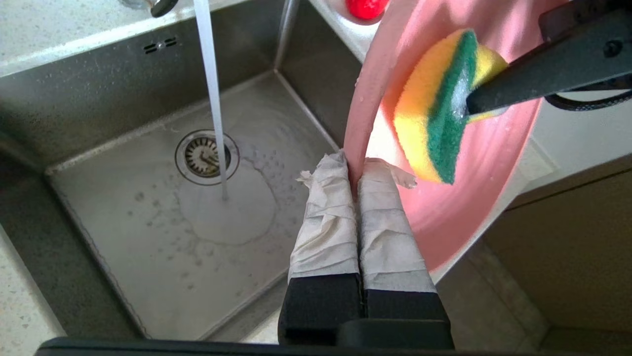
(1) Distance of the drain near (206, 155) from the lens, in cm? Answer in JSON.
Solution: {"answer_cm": 62.1}
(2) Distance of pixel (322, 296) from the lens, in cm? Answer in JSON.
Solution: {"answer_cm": 7.8}
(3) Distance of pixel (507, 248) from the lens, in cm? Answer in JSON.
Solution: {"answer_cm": 143.4}
